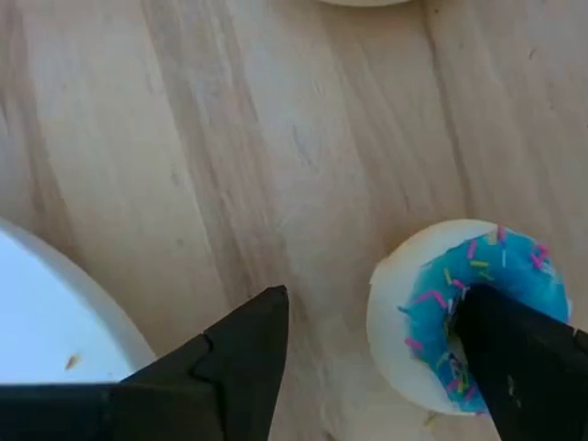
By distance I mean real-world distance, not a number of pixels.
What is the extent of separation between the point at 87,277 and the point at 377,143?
0.097m

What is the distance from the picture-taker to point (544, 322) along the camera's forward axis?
7.2 cm

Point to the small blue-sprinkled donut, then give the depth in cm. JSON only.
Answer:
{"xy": [477, 265], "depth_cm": 9.0}

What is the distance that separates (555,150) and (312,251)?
0.083 meters

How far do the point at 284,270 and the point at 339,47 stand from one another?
0.072 metres

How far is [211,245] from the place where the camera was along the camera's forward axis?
13.1 cm

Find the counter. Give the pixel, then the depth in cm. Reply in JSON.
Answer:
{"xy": [184, 146], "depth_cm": 12.9}

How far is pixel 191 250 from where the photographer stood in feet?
0.433

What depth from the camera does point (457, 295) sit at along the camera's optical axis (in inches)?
3.59

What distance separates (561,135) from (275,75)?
0.092 metres

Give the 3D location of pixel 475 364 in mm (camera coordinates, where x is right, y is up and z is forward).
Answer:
(43, -34, 89)

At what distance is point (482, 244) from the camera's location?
9.0 cm

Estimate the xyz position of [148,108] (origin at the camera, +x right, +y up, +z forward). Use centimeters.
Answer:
(-4.5, 3.5, 12.8)

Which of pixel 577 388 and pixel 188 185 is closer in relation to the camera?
pixel 577 388

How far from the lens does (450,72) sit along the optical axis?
4.72 inches

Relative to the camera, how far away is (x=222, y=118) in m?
0.126

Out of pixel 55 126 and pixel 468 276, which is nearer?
pixel 468 276

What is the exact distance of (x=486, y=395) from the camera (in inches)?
3.35
